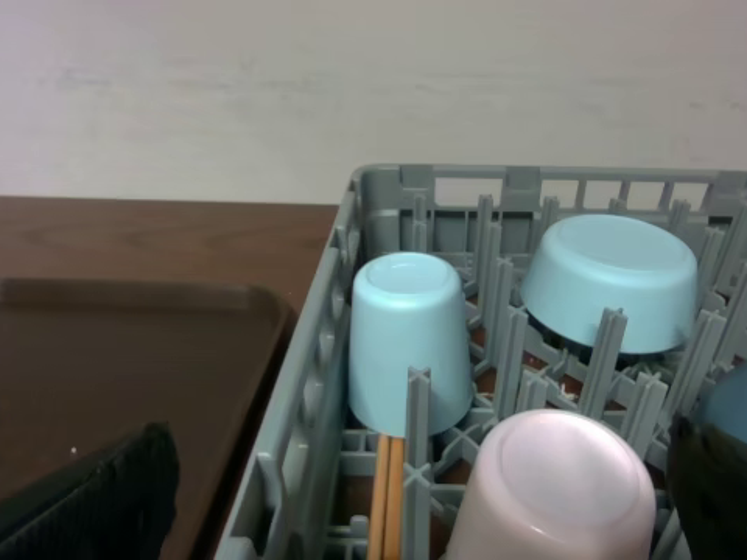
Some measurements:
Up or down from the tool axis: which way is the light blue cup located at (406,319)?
down
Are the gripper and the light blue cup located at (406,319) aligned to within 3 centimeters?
no
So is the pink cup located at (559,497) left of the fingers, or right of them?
right
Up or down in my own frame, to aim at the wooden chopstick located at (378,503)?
down
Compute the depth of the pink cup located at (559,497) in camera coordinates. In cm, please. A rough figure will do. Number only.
15
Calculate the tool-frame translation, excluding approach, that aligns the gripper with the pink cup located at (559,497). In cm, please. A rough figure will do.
right 4, down 5
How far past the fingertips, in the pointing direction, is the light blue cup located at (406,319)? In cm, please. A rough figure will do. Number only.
15
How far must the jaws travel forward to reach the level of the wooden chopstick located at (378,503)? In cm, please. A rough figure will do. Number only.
11
